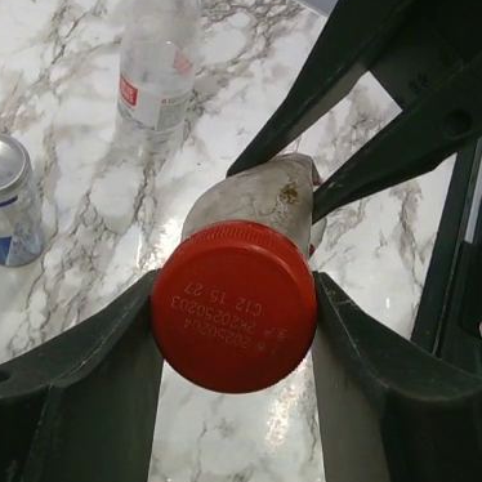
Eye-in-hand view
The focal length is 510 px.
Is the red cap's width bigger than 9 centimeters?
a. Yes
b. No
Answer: b. No
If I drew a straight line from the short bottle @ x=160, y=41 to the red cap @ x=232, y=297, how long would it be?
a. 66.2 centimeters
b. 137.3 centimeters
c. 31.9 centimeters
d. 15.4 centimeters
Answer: c. 31.9 centimeters
